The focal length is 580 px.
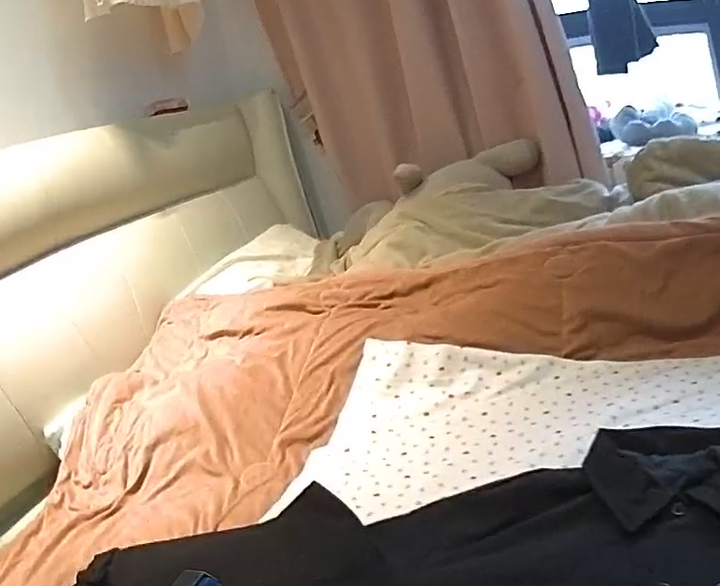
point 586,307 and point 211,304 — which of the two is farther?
point 211,304

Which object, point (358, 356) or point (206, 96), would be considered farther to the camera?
point (206, 96)

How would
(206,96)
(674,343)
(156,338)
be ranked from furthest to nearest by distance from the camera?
(206,96), (156,338), (674,343)

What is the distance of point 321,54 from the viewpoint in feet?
5.72

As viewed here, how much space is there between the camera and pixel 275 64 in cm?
191.7

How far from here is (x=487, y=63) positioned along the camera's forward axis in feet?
5.03

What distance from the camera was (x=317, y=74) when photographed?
176.6cm

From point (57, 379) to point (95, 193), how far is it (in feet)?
1.44

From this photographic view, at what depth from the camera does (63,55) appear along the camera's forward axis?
1.29 m

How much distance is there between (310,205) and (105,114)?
72.9 cm

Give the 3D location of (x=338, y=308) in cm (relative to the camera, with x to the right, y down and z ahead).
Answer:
(-3.7, 2.6, 100.4)

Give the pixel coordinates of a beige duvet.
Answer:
(663, 200)

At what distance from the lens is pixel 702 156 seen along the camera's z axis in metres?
1.02

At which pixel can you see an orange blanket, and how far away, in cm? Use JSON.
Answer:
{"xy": [570, 293], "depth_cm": 82.4}

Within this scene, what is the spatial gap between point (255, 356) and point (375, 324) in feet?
0.66

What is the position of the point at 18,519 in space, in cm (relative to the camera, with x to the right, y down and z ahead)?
(-60.7, 34.1, 83.4)

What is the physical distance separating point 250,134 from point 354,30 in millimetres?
439

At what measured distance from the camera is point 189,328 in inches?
45.47

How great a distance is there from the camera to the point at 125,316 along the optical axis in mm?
1153
